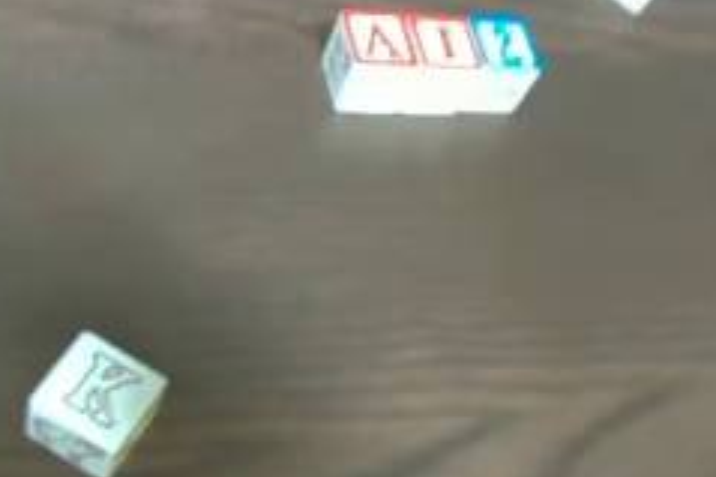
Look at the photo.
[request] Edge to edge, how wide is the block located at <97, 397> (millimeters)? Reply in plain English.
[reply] 32 millimeters, roughly.
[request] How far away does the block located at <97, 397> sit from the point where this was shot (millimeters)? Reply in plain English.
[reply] It's roughly 293 millimeters from the lens.
